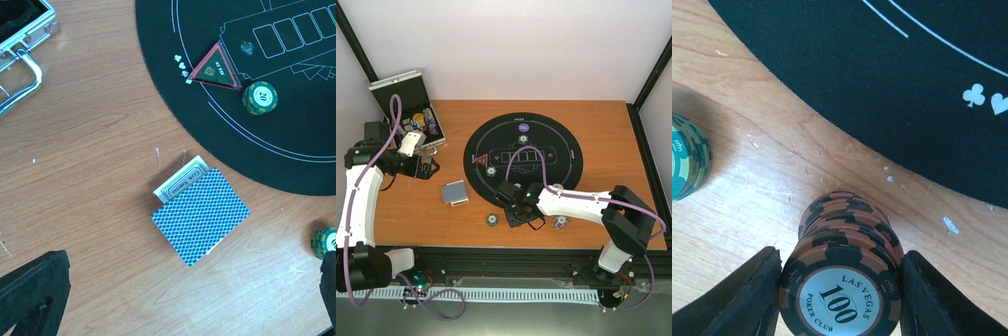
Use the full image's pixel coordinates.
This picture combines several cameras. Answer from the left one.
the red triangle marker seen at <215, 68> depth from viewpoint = 34.5 centimetres
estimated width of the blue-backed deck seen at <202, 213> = 8.4 centimetres
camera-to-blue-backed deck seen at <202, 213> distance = 28.0 centimetres
